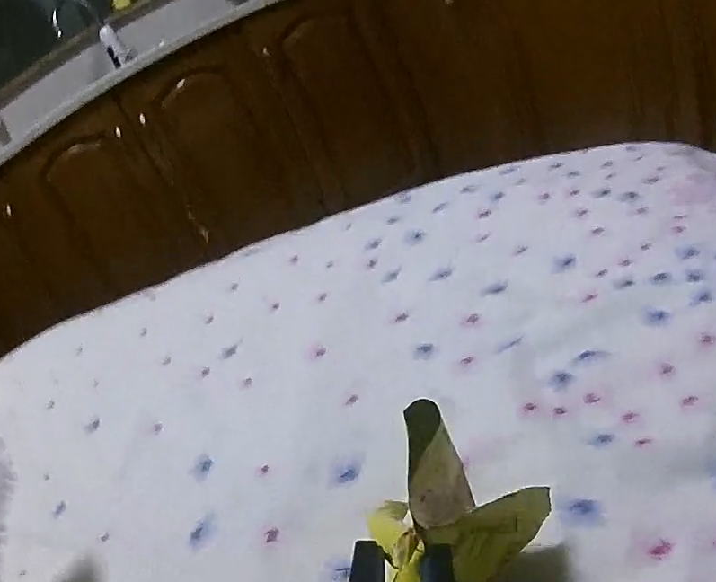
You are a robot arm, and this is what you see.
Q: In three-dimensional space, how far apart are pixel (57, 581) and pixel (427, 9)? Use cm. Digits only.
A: 127.4
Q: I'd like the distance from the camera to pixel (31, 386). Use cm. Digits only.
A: 46.6
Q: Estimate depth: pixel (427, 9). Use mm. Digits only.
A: 1164
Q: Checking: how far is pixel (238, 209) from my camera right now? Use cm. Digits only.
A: 145.1
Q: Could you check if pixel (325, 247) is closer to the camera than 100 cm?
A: yes
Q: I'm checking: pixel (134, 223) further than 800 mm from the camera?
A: yes
